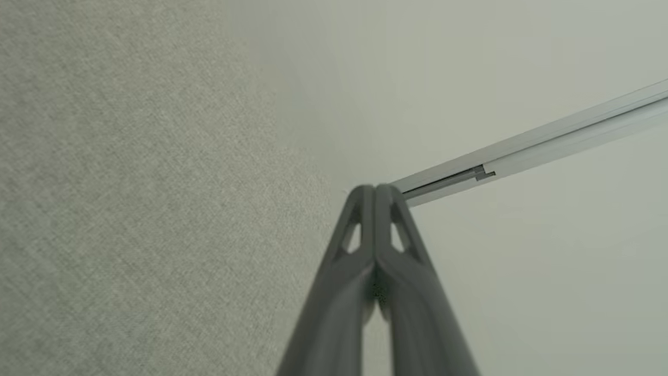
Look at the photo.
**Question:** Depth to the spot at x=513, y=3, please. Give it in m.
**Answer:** 0.58 metres.

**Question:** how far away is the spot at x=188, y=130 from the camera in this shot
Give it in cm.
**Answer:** 27 centimetres.

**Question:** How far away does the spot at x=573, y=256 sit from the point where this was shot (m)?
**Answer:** 0.74 metres.

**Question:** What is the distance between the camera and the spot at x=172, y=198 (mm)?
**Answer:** 236 millimetres.

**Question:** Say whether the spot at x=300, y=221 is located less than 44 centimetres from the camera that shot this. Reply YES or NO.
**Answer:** YES.

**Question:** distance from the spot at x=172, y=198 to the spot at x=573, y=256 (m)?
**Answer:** 0.74 metres.

